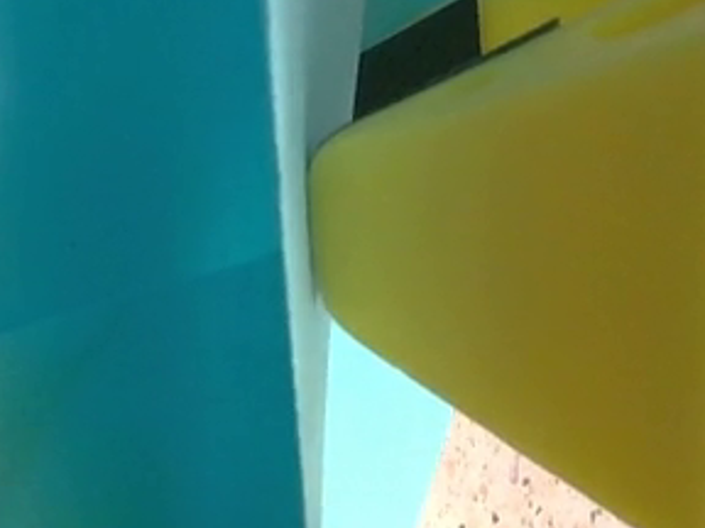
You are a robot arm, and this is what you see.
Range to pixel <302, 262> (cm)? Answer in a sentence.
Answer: Pixel <302, 262> has a depth from the camera of 7.6 centimetres.
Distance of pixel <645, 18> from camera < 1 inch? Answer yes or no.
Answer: no
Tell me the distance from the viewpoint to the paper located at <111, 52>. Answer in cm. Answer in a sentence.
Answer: Along the camera's viewing axis, the paper located at <111, 52> is 8.6 centimetres out.
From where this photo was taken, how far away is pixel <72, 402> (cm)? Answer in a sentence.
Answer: The distance from the camera to pixel <72, 402> is 8.5 centimetres.
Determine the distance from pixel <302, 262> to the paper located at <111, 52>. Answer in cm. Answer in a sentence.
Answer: The real-world distance between pixel <302, 262> and the paper located at <111, 52> is approximately 2.8 centimetres.
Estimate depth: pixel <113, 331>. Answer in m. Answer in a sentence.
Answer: Pixel <113, 331> is at a depth of 0.087 metres.
